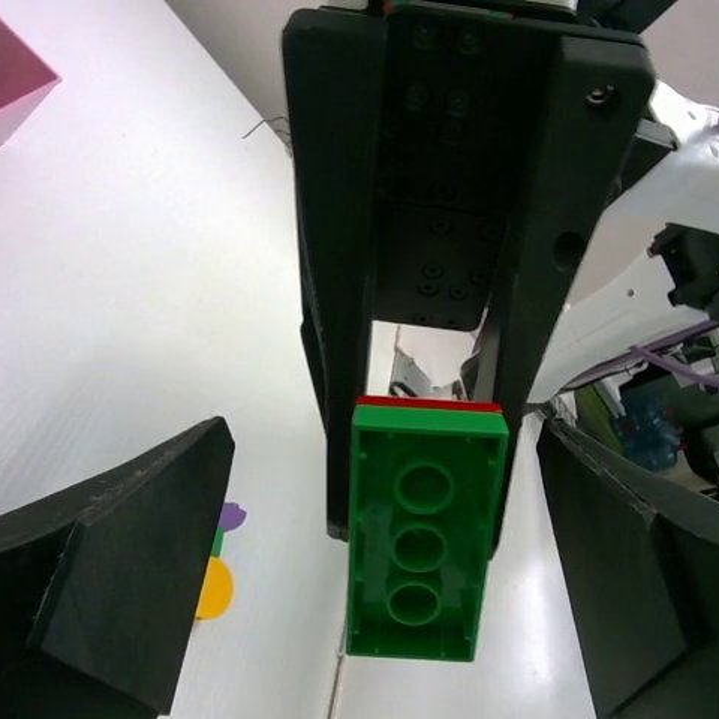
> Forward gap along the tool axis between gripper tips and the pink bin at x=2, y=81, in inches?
12.0 in
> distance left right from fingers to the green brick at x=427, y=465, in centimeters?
Right by 1.0 cm
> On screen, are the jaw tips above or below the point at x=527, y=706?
Above
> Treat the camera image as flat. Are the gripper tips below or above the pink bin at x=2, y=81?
Below
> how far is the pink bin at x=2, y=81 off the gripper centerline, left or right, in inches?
Left by 10.1 in
